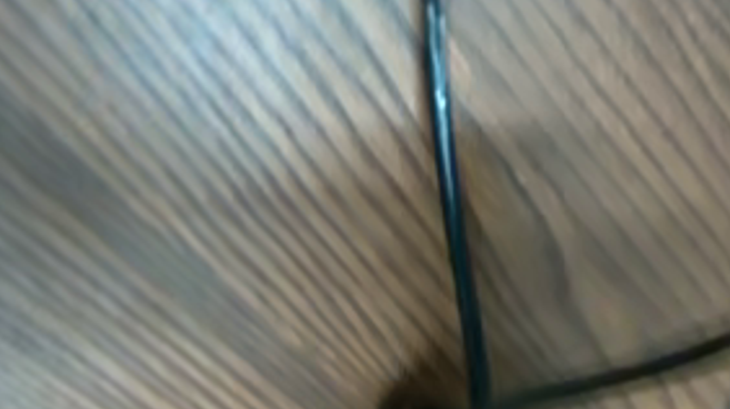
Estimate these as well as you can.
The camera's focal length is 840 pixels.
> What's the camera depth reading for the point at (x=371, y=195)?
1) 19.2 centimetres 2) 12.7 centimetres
1
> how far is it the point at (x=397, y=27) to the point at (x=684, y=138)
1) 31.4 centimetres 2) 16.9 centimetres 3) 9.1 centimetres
3
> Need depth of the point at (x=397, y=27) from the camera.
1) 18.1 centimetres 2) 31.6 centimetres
1
